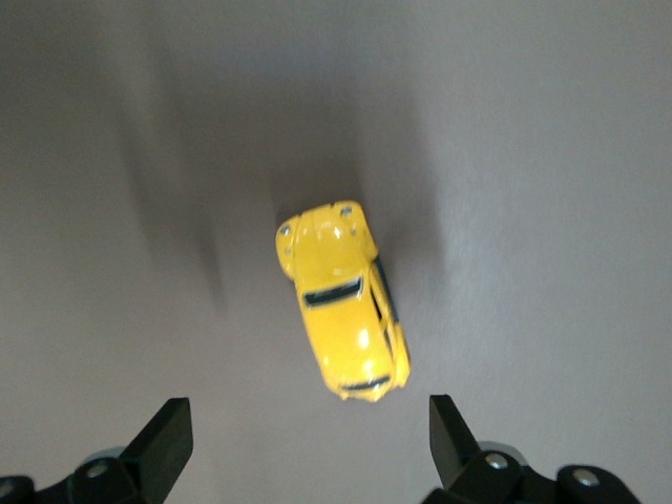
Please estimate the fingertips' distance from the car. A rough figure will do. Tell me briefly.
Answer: Something like 4 cm.
